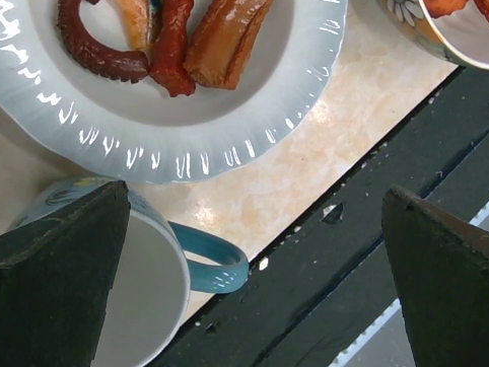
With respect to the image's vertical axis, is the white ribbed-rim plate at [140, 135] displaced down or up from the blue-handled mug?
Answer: up
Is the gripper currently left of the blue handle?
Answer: no
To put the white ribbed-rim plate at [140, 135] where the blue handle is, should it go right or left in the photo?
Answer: right
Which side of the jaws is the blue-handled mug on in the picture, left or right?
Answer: left
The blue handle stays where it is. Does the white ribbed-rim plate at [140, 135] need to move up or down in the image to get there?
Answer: down
